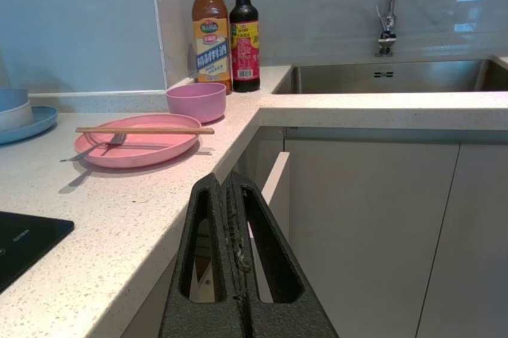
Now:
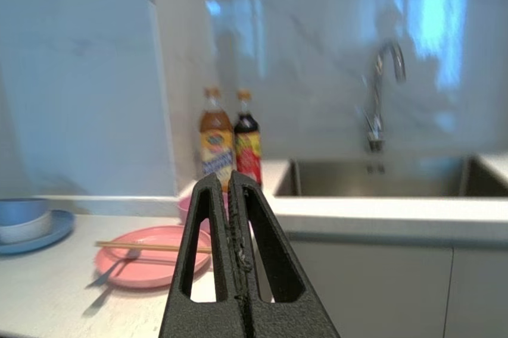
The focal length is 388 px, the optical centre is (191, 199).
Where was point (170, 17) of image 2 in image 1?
out of view
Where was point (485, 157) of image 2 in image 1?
[505, 59]
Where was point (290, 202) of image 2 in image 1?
[289, 99]
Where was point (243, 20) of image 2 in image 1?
out of view
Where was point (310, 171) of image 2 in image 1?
[313, 76]
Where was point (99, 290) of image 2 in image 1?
[77, 172]
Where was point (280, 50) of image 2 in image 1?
out of view
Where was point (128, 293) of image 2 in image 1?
[108, 173]
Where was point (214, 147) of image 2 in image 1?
[208, 36]
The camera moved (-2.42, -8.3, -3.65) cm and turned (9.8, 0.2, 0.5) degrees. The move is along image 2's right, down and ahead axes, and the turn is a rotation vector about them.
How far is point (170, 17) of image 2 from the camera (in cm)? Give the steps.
Same point in image 1: out of view, so can't triangulate
Estimated depth ≈ 80.0 cm
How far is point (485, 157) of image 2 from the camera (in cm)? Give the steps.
Same point in image 1: (505, 59)
Lens distortion: too large to triangulate
Estimated depth ≈ 104.1 cm
